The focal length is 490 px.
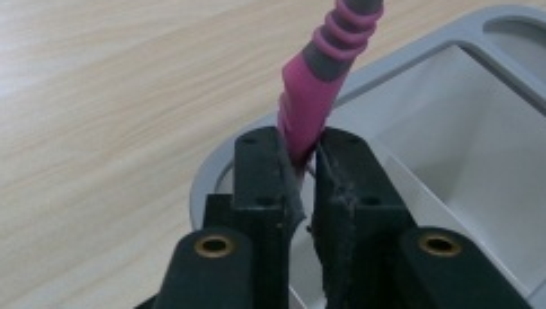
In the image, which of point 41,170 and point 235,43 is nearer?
point 41,170

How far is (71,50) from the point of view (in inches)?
11.47

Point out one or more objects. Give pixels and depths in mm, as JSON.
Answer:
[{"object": "pink grip", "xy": [314, 82], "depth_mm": 90}]

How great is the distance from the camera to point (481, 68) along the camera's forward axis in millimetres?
165

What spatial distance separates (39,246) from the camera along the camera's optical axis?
8.62 inches

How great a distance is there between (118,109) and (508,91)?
0.645ft

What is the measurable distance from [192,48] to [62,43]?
8.0cm

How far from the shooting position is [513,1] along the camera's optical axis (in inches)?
15.00

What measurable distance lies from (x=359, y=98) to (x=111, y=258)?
0.136 metres

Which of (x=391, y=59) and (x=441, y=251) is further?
(x=391, y=59)

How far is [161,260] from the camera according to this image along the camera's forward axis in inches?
8.79

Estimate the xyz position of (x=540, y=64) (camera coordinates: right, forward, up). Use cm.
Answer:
(9.4, 17.4, 3.2)

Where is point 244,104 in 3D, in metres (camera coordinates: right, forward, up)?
(-0.017, 0.285, 0.029)

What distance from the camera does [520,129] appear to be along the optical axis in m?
0.170

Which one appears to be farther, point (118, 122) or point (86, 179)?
point (118, 122)

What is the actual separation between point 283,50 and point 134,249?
16.0 cm

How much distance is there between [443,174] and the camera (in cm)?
22.9

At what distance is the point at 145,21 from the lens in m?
0.315
